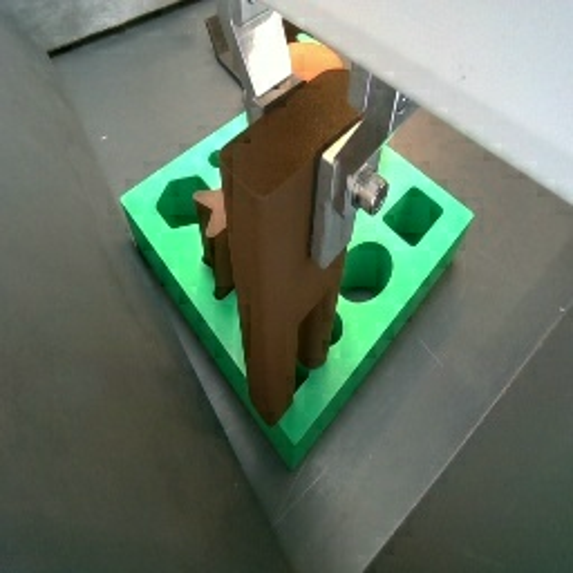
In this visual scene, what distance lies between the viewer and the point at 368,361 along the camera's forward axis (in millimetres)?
271

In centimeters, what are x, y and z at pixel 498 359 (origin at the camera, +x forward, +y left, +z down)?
(30.6, -19.2, 4.6)

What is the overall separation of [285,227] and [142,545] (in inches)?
5.50

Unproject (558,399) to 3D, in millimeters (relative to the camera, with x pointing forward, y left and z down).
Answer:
(227, -182, 54)

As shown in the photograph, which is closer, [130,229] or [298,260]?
[298,260]

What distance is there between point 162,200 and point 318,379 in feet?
0.64

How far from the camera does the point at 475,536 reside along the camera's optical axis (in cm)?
18.3

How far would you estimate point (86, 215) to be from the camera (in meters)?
0.32

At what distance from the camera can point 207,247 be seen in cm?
27.5

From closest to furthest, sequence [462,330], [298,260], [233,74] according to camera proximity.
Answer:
[298,260], [462,330], [233,74]

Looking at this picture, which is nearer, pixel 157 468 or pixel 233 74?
pixel 157 468

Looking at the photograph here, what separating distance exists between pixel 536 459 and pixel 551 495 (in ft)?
0.11

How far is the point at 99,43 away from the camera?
0.54 metres

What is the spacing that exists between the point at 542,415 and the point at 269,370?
18.4cm

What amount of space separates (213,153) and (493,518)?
313mm

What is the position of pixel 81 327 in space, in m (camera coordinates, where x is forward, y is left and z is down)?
(0.235, 0.134, 0.020)

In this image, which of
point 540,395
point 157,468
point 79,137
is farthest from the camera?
point 79,137

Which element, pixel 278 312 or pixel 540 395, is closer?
pixel 278 312

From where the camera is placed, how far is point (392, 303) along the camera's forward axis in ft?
0.89

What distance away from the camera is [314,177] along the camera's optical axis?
13.0 cm

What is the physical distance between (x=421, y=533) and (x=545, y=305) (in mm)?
225

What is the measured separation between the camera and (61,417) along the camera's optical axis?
0.18 m

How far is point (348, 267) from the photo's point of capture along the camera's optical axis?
310 mm
